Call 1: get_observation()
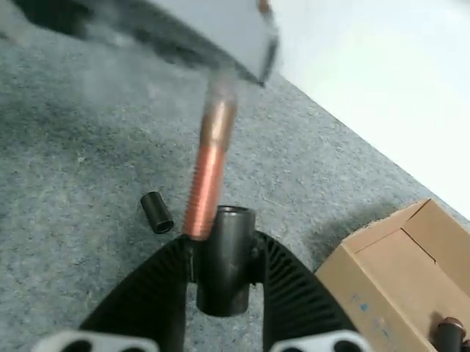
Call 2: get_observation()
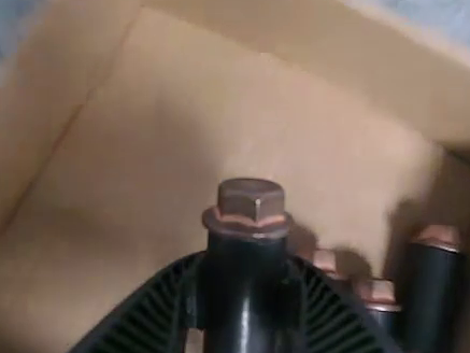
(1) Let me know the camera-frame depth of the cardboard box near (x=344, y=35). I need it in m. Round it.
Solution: 0.15 metres
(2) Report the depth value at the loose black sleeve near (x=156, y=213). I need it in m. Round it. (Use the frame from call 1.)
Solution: 0.28 metres
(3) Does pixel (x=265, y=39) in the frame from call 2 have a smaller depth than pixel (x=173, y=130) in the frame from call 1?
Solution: yes
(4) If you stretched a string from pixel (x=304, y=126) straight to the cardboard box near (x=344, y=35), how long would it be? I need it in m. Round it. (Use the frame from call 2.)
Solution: 0.04 metres
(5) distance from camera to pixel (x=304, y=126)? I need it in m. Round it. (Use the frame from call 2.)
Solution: 0.19 metres
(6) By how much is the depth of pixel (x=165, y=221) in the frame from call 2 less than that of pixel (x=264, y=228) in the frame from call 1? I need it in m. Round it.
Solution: 0.14 metres
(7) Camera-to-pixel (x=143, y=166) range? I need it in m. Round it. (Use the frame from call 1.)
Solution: 0.33 metres
